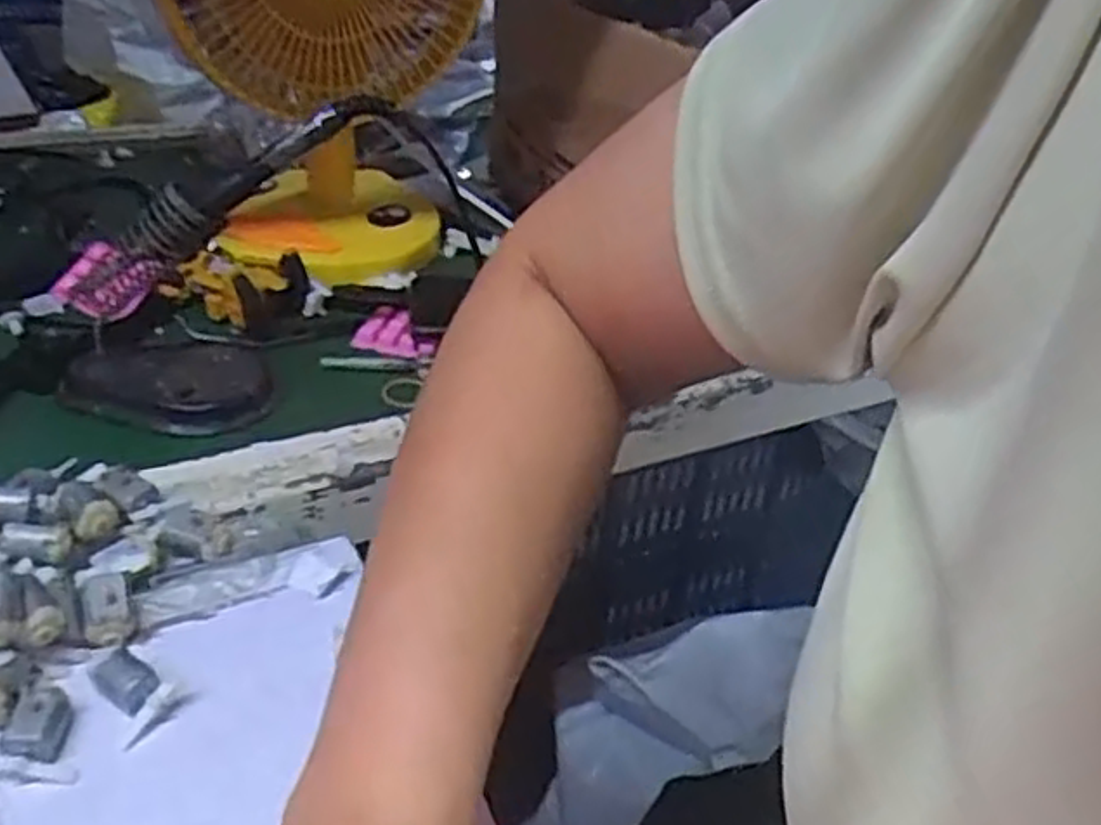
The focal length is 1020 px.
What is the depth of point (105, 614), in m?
0.42
